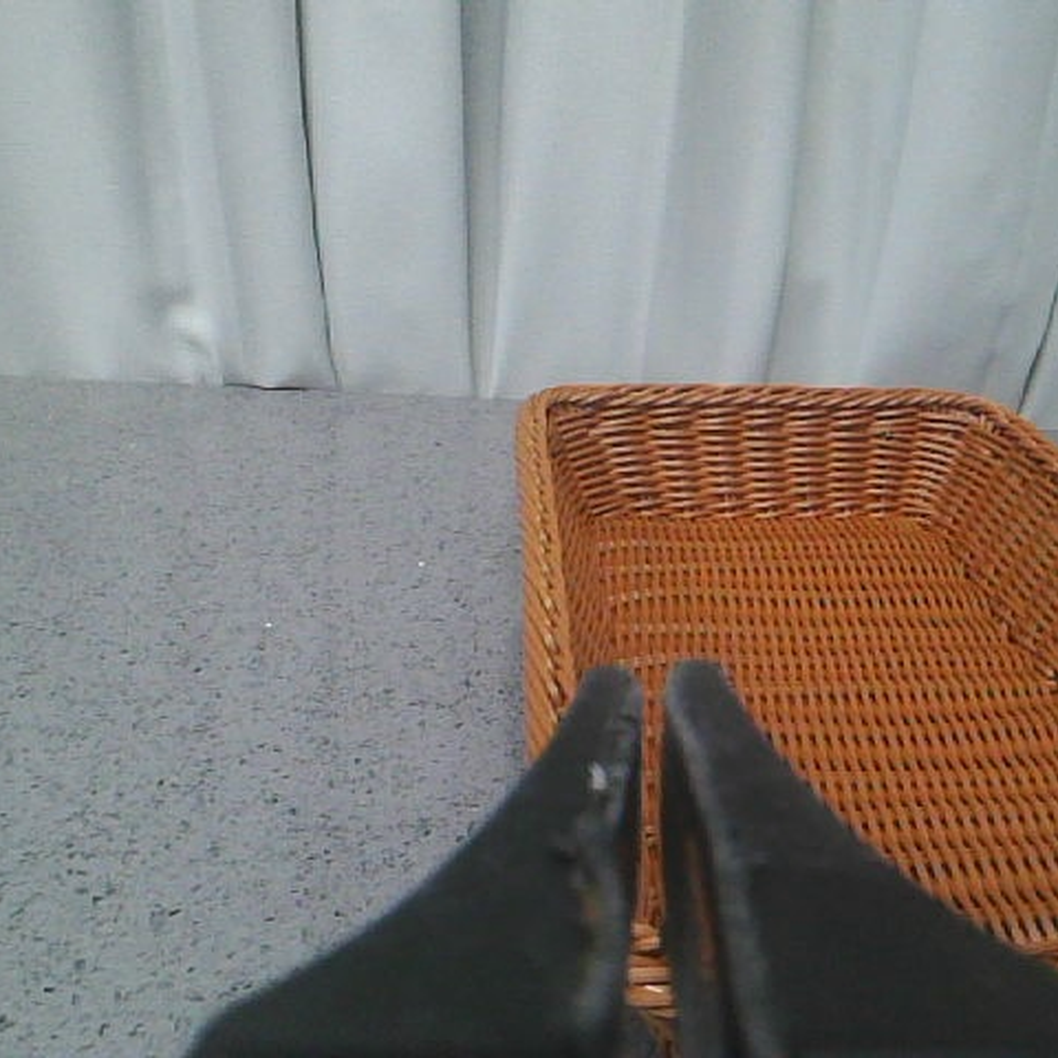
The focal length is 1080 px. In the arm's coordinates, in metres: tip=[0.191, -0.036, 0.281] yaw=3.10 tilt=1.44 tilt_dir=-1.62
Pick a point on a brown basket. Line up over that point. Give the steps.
Brown basket: pixel (997, 677)
Spot straight below the gripper: below the picture
Gap right in the picture ~ 0.160 m
Gap up in the picture ~ 0.250 m
Picture right, in the arm's axes = (cos(yaw), sin(yaw)) = (cos(3.10), sin(3.10)) = (-0.999, 0.042)
Picture up, in the arm's axes = (-sin(yaw), cos(yaw)) = (-0.042, -0.999)
Move = gap right * picture right + gap up * picture up = 0.160 * (-0.999, 0.042) + 0.250 * (-0.042, -0.999) = (-0.170, -0.243) m
Goal = tip + move = (0.191, -0.036) + (-0.170, -0.243) = (0.021, -0.279) m
Length of the move = sqrt((-0.170)**2 + (-0.243)**2) = 0.297 m
Already lined up (within 0.02 m)? 0.297 >= 0.02, so no
